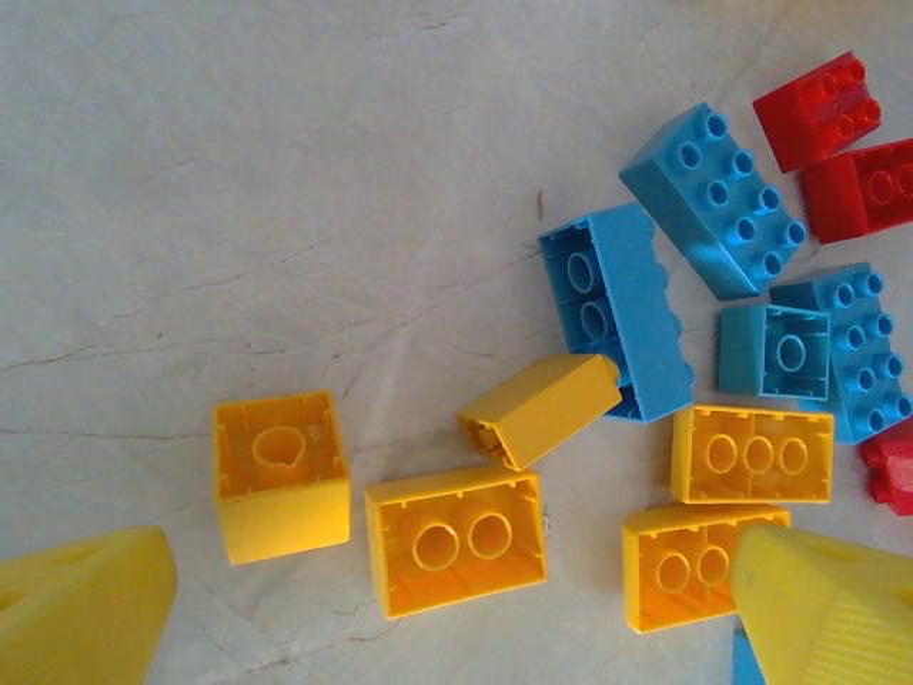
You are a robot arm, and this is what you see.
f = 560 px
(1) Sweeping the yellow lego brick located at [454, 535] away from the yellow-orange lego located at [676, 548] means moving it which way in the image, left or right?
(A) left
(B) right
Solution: A
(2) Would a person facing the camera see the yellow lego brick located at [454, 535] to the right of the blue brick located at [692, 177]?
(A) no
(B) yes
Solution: B
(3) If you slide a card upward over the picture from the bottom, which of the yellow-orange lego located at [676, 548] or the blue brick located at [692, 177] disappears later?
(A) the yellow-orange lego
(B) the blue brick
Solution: B
